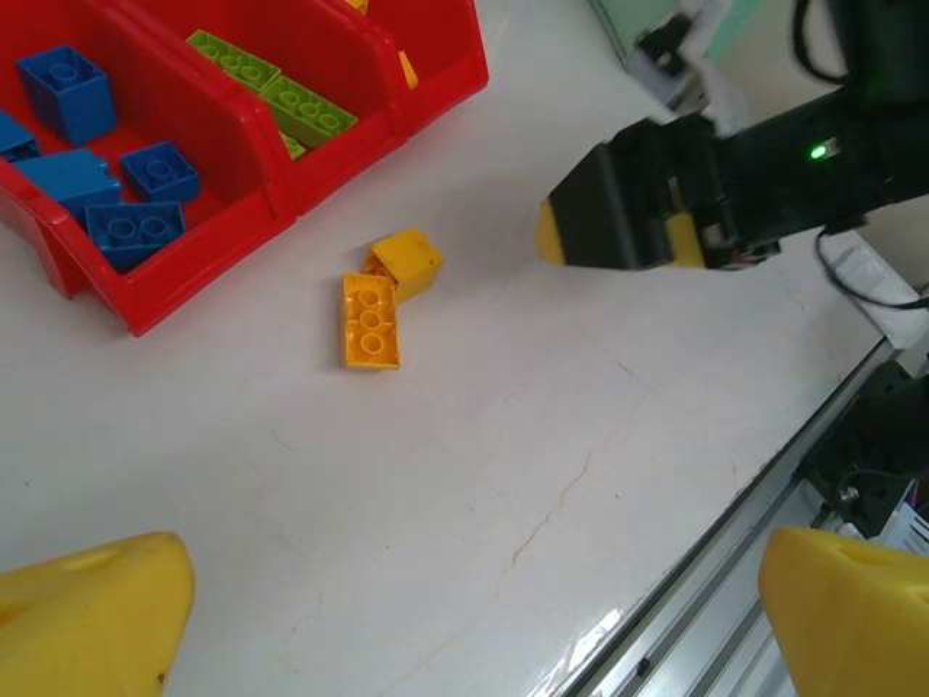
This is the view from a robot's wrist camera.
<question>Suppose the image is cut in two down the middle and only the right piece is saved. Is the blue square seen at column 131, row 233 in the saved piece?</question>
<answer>No</answer>
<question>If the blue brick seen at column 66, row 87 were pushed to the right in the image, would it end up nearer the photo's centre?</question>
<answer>Yes</answer>
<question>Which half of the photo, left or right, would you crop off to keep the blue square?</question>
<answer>Right</answer>
